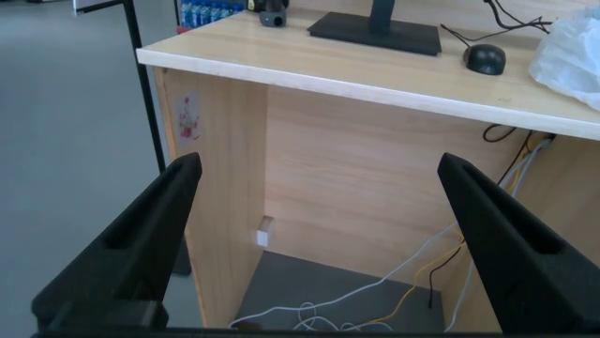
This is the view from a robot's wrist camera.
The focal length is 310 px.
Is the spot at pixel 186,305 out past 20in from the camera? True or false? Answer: True.
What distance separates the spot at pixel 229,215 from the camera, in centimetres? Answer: Approximately 79.7cm.
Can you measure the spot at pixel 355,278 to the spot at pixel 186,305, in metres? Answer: Approximately 0.608m.
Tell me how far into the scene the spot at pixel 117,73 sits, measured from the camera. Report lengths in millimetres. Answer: Approximately 2211mm.
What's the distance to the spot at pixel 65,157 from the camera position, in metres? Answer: Approximately 1.628m.
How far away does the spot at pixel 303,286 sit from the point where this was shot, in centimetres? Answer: Approximately 110.7cm.
